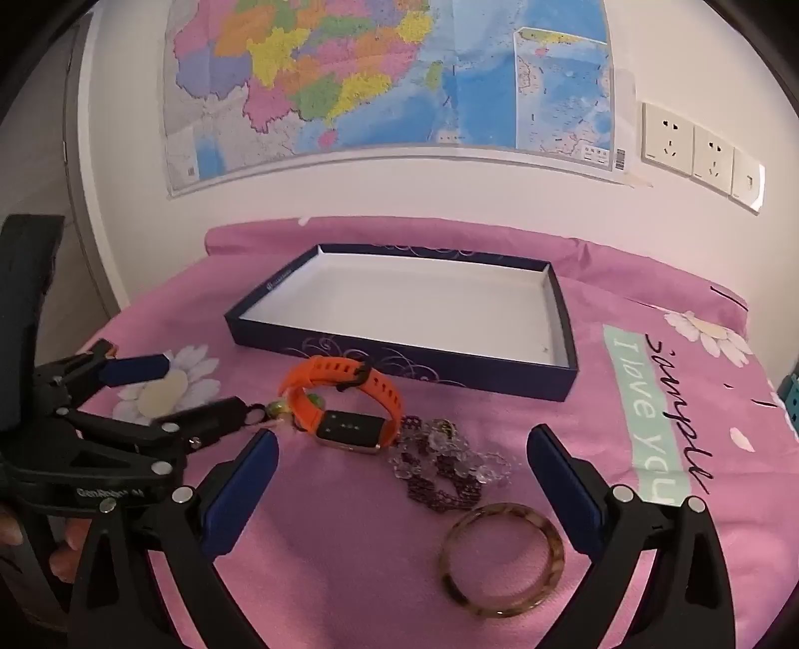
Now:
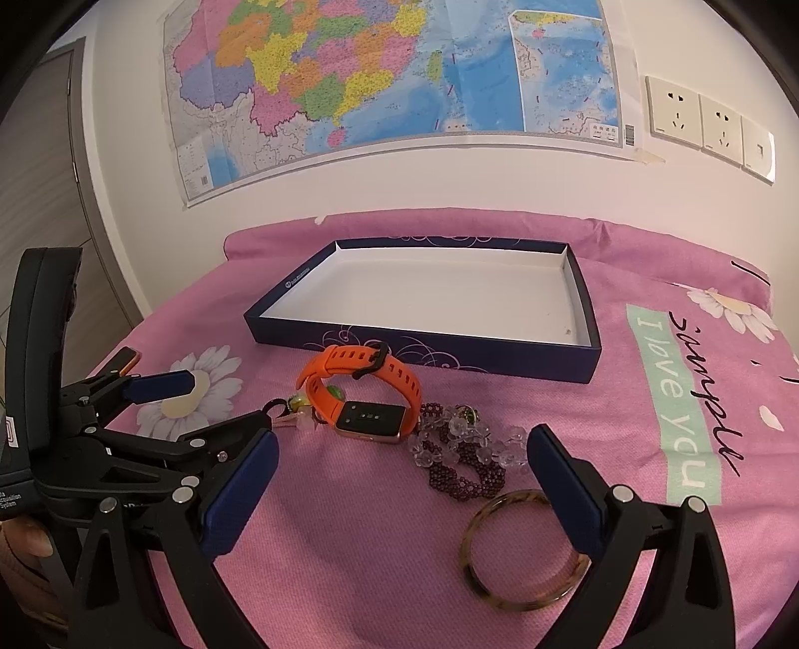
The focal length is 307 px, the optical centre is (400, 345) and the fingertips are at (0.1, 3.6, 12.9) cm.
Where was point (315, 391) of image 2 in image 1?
[297, 399]
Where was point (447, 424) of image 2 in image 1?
[427, 438]
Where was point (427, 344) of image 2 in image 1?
[407, 357]
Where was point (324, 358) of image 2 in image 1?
[308, 368]
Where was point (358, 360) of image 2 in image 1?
[342, 373]
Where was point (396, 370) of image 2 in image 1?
[380, 384]
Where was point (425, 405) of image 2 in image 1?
[404, 418]
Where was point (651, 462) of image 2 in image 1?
[623, 478]
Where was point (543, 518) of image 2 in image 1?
[518, 531]
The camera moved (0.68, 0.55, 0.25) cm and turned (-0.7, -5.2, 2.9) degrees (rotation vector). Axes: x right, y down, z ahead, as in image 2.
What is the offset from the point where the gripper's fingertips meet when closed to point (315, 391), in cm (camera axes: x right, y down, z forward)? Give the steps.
Same point in image 1: (297, 399)
Lens distortion: too large to triangulate
Depth by eye: about 17.4 cm
Right of the camera: about -5.0 cm
Down from the camera: about 2.7 cm
Offset = (right, down, depth) - fingertips = (-5.0, 2.7, 17.4) - (0.1, 3.6, 12.9) = (-5.1, -0.9, 4.5) cm
Between the fingers? no
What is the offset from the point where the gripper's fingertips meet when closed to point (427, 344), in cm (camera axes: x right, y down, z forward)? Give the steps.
Same point in image 1: (407, 357)
Lens distortion: small
Without the rotation = (407, 357) rotated by (0.7, 5.2, -2.9) degrees = (436, 352)
Disparity in x = 436 - 427 = 9 px, too small to triangulate
Depth by eye: about 20.8 cm
Right of the camera = (x - centre x) * depth / focal length = (427 - 400) * 20.8 / 307 = 1.8 cm
Down from the camera = (y - centre y) * depth / focal length = (344 - 345) * 20.8 / 307 = -0.1 cm
Offset = (right, down, depth) - fingertips = (1.8, -0.1, 20.8) - (0.1, 3.6, 12.9) = (1.7, -3.7, 7.9) cm
Between the fingers? no
